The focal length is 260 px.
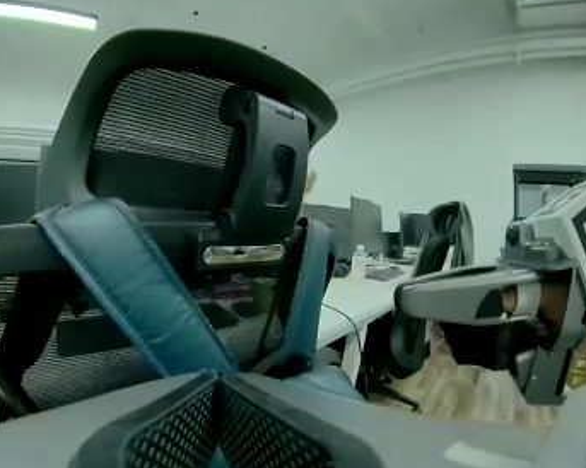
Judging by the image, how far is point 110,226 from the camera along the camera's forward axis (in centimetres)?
15.0

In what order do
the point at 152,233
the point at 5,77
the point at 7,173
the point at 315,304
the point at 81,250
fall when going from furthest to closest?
the point at 5,77, the point at 7,173, the point at 315,304, the point at 152,233, the point at 81,250

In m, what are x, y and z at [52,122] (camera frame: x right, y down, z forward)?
(-2.496, -1.322, 1.898)

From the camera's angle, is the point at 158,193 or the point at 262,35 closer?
the point at 158,193

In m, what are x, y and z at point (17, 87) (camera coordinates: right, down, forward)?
(-2.700, -1.672, 1.516)

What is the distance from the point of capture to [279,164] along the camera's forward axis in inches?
8.89

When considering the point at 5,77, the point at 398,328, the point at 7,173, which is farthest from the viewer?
the point at 5,77

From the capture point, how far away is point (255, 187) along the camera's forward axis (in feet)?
0.675

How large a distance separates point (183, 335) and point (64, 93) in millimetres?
3362

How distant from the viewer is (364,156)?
3332 millimetres

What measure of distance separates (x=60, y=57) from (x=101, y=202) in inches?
132.51

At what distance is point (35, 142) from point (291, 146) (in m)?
3.259

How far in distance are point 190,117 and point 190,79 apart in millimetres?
33

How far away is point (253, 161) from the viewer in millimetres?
200

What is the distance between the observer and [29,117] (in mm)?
1699

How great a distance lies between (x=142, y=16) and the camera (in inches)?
75.82

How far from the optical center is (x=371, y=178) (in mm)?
3278

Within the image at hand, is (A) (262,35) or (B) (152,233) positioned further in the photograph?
(A) (262,35)

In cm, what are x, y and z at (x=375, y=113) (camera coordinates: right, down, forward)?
(109.2, -151.8, 326.5)

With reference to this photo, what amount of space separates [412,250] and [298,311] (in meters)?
2.599

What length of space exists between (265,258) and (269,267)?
1.8 cm

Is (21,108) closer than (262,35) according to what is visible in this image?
Yes

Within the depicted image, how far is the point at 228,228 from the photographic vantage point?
20.9 centimetres
